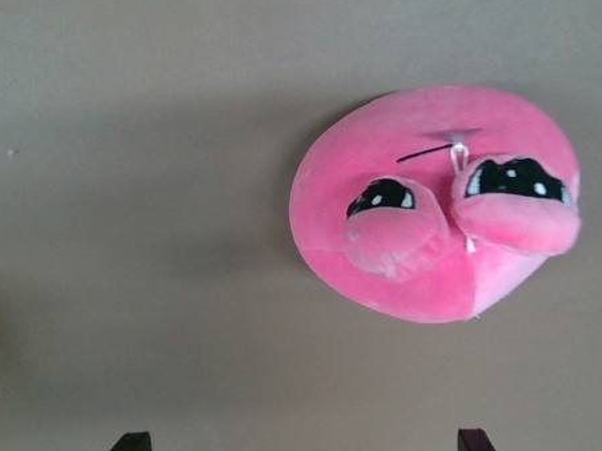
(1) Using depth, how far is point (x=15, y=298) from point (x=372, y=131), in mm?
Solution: Estimated: 355 millimetres.
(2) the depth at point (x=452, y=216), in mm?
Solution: Roughly 241 millimetres.
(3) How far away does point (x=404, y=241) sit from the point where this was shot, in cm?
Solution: 22.0 centimetres or so.
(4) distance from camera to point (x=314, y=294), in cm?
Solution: It's about 43.7 centimetres away.
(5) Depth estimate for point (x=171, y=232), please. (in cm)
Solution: About 43.2 centimetres from the camera.
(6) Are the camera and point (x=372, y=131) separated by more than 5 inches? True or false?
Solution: True
